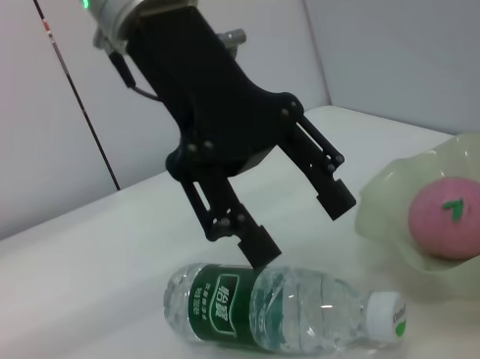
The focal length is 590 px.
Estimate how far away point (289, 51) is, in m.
0.882
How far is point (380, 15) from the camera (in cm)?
71.3
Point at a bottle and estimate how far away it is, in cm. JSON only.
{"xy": [282, 310], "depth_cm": 40.0}
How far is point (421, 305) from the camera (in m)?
0.433
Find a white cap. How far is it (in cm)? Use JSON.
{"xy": [387, 313], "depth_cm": 37.0}
